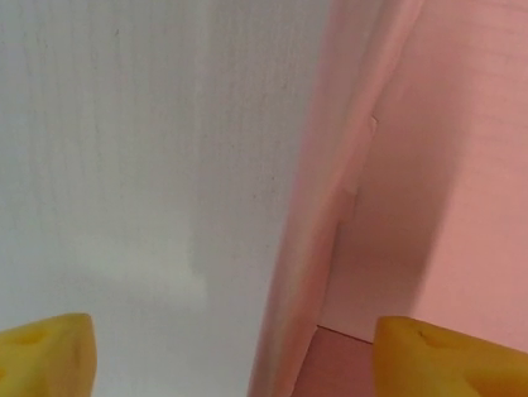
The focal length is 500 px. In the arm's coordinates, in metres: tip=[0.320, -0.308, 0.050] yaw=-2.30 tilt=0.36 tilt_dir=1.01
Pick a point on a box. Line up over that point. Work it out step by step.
Box: at (330, 232)
Going straight down, the gripper lands at: (280, 237)
Offset right in the picture: about 0.012 m
Offset up in the picture: about 0.008 m
Picture right, in the arm's axes = (cos(yaw), sin(yaw)) = (cos(-2.30), sin(-2.30)) = (-0.666, -0.746)
Picture up, in the arm's axes = (-sin(yaw), cos(yaw)) = (0.746, -0.666)
Move = offset right * picture right + offset up * picture up = 0.012 * (-0.666, -0.746) + 0.008 * (0.746, -0.666) = (-0.002, -0.014) m
Target = tip + move = (0.320, -0.308) + (-0.002, -0.014) = (0.318, -0.322) m
Distance to move = sqrt((-0.002)^2 + (-0.014)^2) = 0.014 m
Lined up before the move (within 0.02 m)? 0.014 < 0.02, so yes
